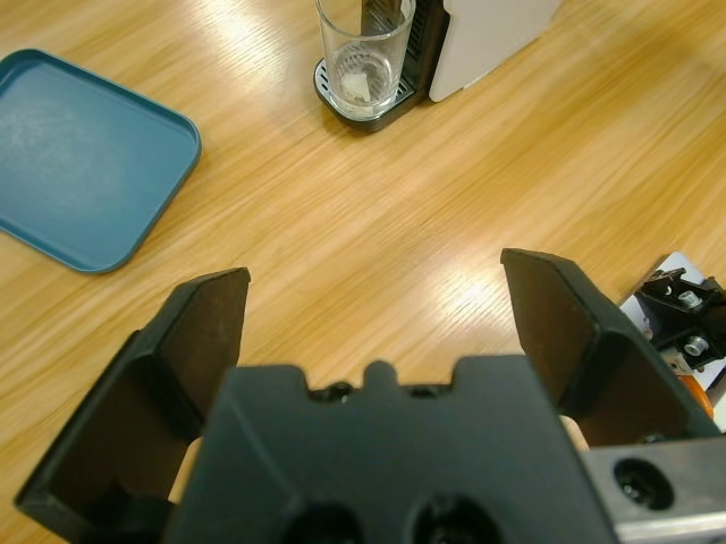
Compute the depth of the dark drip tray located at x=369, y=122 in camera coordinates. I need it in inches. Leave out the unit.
13
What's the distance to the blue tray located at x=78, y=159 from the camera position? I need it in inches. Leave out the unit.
12
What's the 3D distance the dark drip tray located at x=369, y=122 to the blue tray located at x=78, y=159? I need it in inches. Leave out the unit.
11
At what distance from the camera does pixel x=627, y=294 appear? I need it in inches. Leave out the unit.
13
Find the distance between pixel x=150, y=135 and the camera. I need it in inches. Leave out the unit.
13
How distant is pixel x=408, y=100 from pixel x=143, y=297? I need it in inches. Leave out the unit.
12
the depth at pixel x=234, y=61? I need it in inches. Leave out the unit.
14
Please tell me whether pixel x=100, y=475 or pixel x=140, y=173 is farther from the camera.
pixel x=140, y=173
